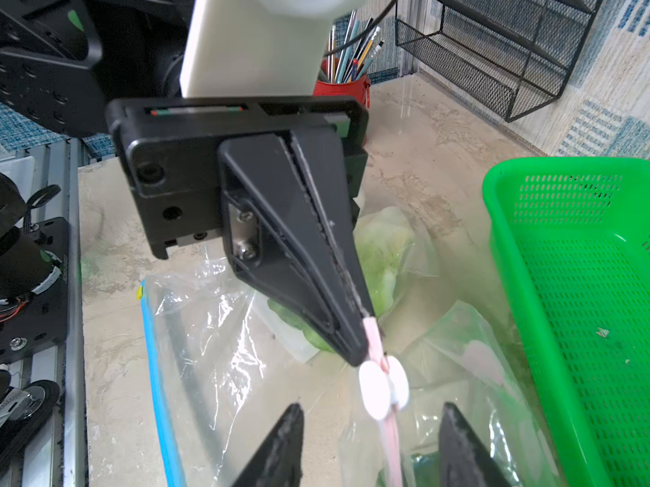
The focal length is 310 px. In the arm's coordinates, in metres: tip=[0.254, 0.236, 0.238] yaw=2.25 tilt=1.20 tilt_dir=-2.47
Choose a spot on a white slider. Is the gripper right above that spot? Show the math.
White slider: pixel (377, 394)
Spot straight below the gripper: (373, 427)
Gap right in the picture ≈ 0.001 m
Gap up in the picture ≈ 0.007 m
Picture right, in the arm's axes = (cos(yaw), sin(yaw)) = (cos(2.25), sin(2.25)) = (-0.628, 0.778)
Picture up, in the arm's axes = (-sin(yaw), cos(yaw)) = (-0.778, -0.628)
Move = gap right × picture right + gap up × picture up = 0.001 × (-0.628, 0.778) + 0.007 × (-0.778, -0.628) = (-0.006, -0.004) m
Goal = tip + move = (0.254, 0.236) + (-0.006, -0.004) = (0.248, 0.232) m
Distance to move = √((-0.006)² + (-0.004)²) = 0.007 m
Lined up (within 0.02 m)? 0.007 < 0.02, so yes
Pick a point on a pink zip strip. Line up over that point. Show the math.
Pink zip strip: pixel (373, 336)
Spot straight below the gripper: (373, 427)
Gap right in the picture ≈ 0.000 m
Gap up in the picture ≈ 0.023 m
Picture right, in the arm's axes = (cos(yaw), sin(yaw)) = (cos(2.25), sin(2.25)) = (-0.628, 0.778)
Picture up, in the arm's axes = (-sin(yaw), cos(yaw)) = (-0.778, -0.628)
Move = gap right × picture right + gap up × picture up = 0.000 × (-0.628, 0.778) + 0.023 × (-0.778, -0.628) = (-0.018, -0.014) m
Goal = tip + move = (0.254, 0.236) + (-0.018, -0.014) = (0.236, 0.222) m
Distance to move = √((-0.018)² + (-0.014)²) = 0.023 m
Lined up already (within 0.02 m)? 0.023 ≥ 0.02, so no
